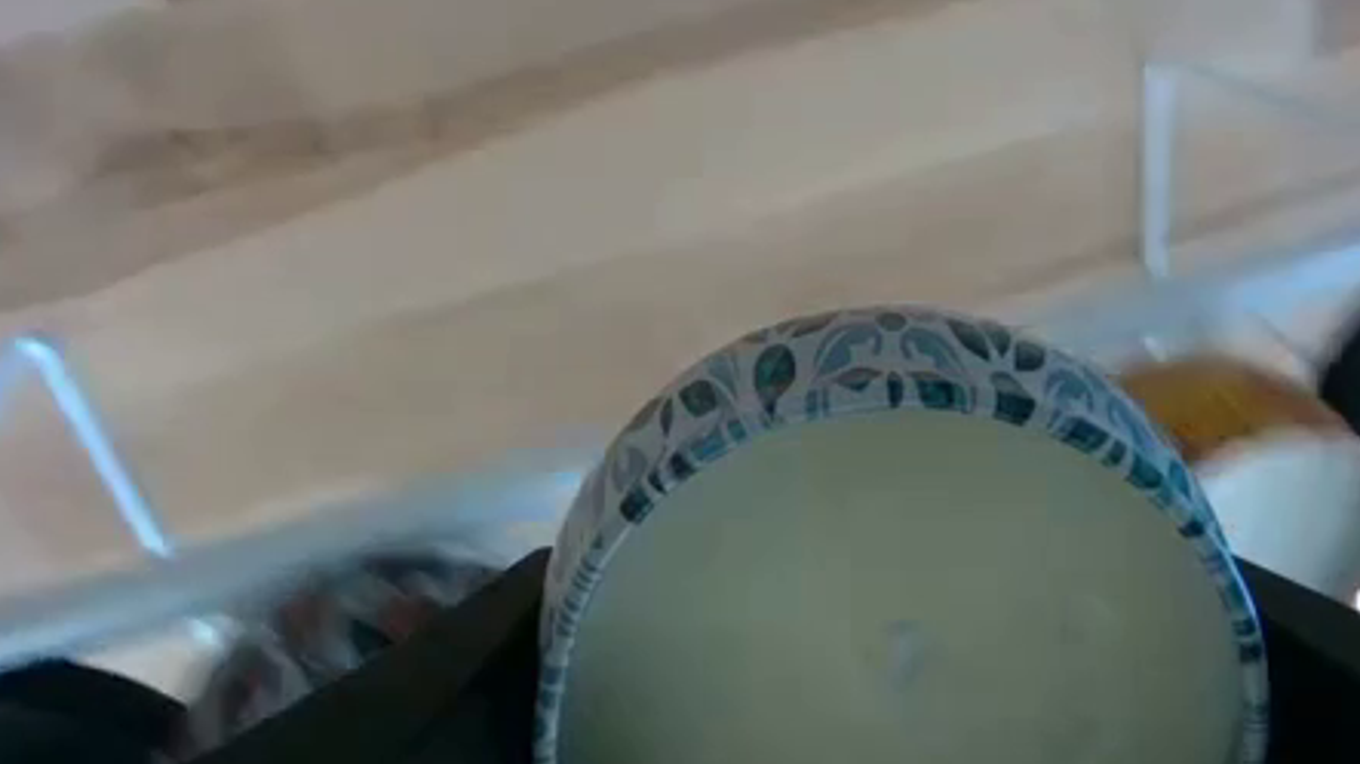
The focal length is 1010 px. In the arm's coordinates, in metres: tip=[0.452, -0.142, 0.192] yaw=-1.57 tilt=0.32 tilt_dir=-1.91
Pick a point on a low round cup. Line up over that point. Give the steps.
Low round cup: pixel (901, 636)
Where the gripper would land: (894, 605)
Offset right in the picture ≈ -0.005 m
Offset up in the picture ≈ 0.007 m (measured in the arm's xy plane; from this camera angle, the point appears below the landing spot)
Picture right, in the arm's axes = (cos(yaw), sin(yaw)) = (cos(-1.57), sin(-1.57)) = (0.001, -1.000)
Picture up, in the arm's axes = (-sin(yaw), cos(yaw)) = (1.000, 0.001)
Move = offset right × picture right + offset up × picture up = -0.005 × (0.001, -1.000) + 0.007 × (1.000, 0.001) = (0.007, 0.005) m
Target = tip + move = (0.452, -0.142) + (0.007, 0.005) = (0.459, -0.137) m
Distance to move = √(0.007² + 0.005²) = 0.009 m
Lined up already (within 0.02 m)? 0.009 < 0.02, so yes
